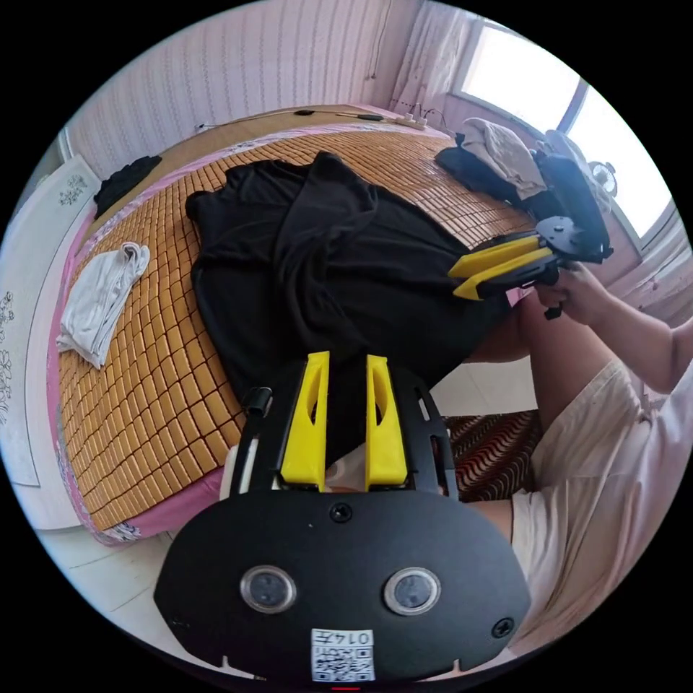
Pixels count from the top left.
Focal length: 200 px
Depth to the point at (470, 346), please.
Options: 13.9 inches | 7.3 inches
13.9 inches
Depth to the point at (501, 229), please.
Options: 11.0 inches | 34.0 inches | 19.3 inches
19.3 inches
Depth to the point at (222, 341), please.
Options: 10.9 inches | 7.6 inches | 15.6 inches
10.9 inches
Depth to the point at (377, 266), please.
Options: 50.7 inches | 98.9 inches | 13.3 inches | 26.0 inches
13.3 inches
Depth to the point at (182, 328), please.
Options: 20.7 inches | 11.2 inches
11.2 inches
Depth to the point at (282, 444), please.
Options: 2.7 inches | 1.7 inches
2.7 inches
